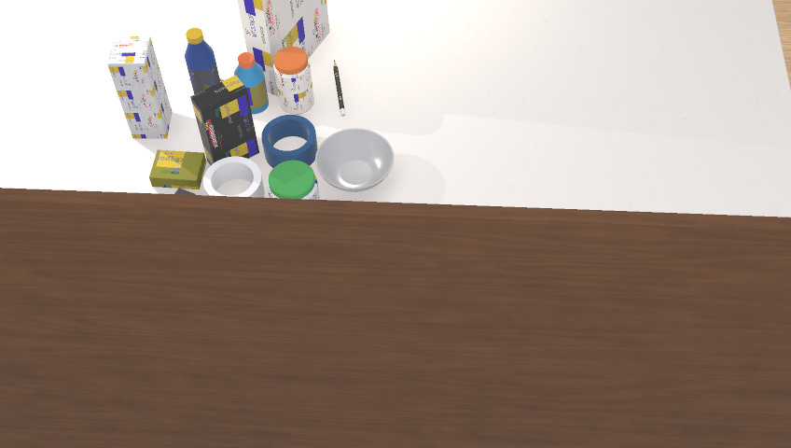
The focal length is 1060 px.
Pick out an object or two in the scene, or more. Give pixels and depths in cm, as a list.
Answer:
- bowl (354, 160): 195.6 cm

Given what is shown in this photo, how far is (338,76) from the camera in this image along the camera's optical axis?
207.7 centimetres

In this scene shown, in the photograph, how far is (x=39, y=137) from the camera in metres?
2.013

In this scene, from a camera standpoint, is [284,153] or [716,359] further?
[284,153]

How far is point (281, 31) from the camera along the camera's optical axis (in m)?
1.968

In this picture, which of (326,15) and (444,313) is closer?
(444,313)

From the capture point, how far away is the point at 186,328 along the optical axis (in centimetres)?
155.8

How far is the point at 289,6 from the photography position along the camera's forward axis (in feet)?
6.431

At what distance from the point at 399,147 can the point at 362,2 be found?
1.324 ft

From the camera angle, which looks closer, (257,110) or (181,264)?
(181,264)

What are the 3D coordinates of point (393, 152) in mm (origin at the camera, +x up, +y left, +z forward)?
(129, 4, 1911)

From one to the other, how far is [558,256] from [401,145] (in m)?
0.691

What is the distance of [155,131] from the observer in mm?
1985

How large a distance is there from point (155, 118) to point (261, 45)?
0.238 metres

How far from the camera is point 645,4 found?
2187mm

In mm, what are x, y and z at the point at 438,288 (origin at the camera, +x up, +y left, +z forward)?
(-87, -58, 1426)

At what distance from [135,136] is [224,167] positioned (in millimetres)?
214

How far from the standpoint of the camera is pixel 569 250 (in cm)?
133.3
